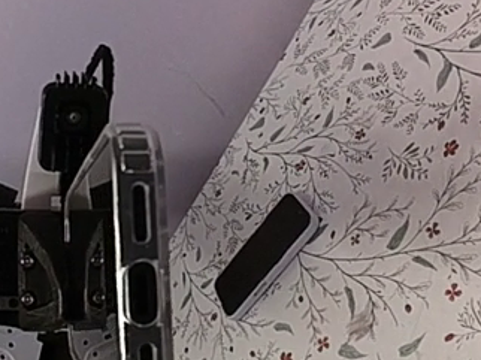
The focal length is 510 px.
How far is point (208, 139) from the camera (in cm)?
84.0
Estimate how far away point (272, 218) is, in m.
0.56
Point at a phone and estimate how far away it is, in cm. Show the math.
Position in the image: (290, 224)
Edges: (222, 305), (307, 205)
Apparent span = sqrt((307 - 222)^2 + (305 - 205)^2) = 131 px
Actual span ≈ 14.8 cm
Distance from the camera = focal length * actual span / apparent span = 510 * 14.8 / 131 = 57.6 cm
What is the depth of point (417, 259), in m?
0.39
